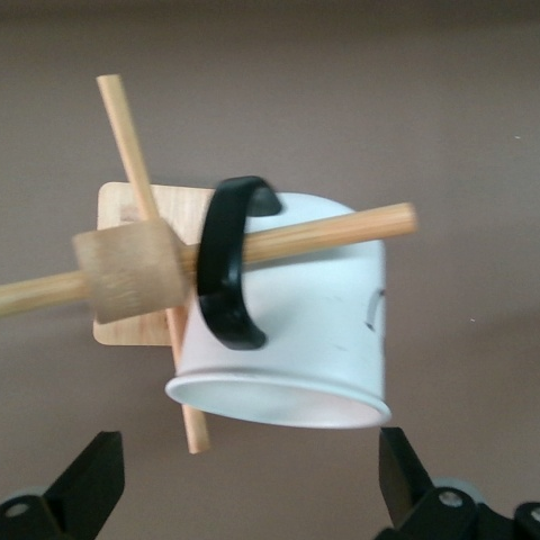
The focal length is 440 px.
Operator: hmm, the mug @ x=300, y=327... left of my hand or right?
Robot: Right, judging by the image.
